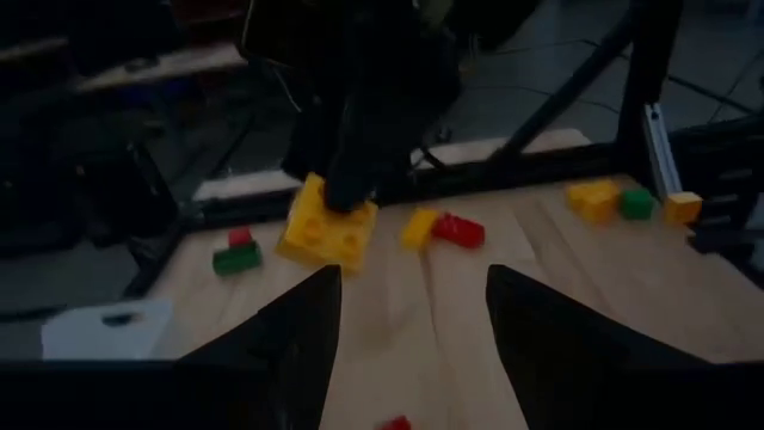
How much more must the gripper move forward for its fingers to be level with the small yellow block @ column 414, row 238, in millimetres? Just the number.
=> 386
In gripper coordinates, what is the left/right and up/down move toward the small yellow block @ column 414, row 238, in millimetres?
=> right 29 / down 149
